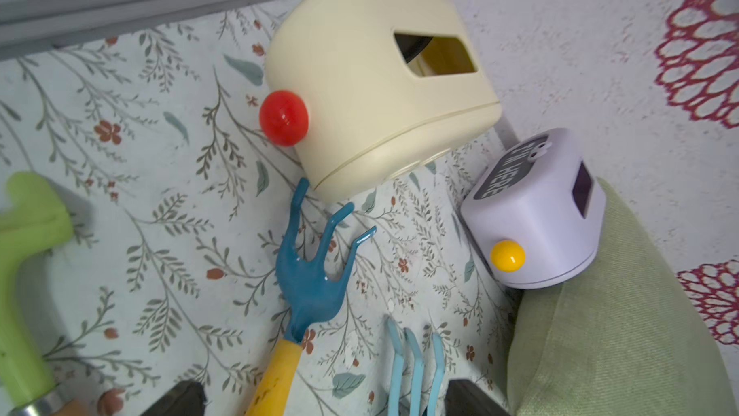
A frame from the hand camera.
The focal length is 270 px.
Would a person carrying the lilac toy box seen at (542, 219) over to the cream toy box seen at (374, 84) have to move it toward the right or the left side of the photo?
Left.
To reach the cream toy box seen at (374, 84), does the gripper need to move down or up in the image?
Up.
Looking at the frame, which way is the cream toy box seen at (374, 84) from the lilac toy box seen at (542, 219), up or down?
Up.
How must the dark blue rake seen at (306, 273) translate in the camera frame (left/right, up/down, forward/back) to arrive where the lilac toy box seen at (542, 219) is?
Right 21.7 cm / up 4.1 cm / forward 6.9 cm.
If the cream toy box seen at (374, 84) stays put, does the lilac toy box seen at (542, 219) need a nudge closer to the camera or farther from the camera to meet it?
Closer.
